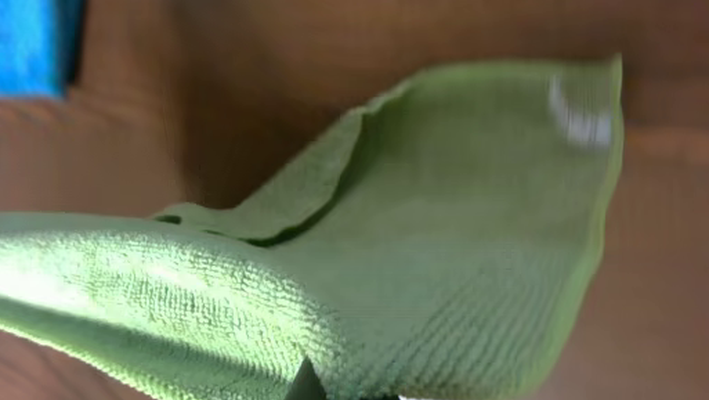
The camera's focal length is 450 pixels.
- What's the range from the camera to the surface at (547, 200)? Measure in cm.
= 24.2
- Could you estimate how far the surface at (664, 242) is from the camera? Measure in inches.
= 9.2
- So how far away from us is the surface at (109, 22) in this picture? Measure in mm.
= 380
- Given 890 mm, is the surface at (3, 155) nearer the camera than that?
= Yes
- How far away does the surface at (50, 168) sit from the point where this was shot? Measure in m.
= 0.412
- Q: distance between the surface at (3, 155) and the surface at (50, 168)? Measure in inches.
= 3.0
